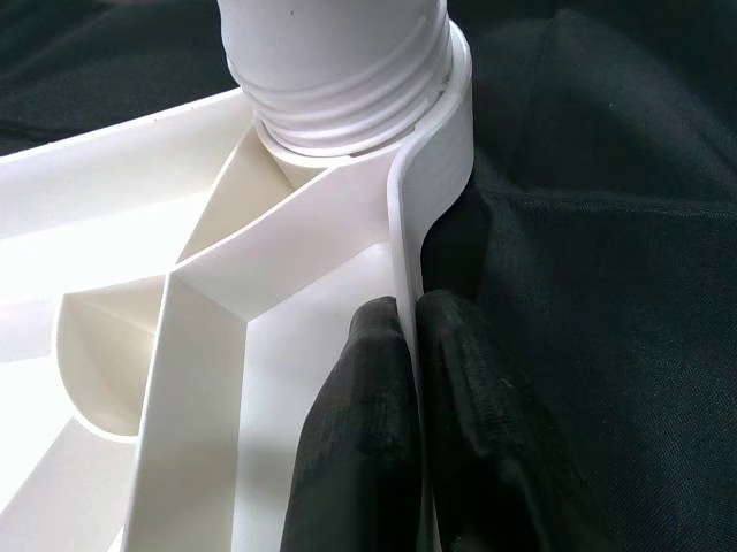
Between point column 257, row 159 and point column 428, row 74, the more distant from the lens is point column 257, row 159.
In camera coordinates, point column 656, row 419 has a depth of 100 mm.
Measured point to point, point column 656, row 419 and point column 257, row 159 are 127 mm apart.
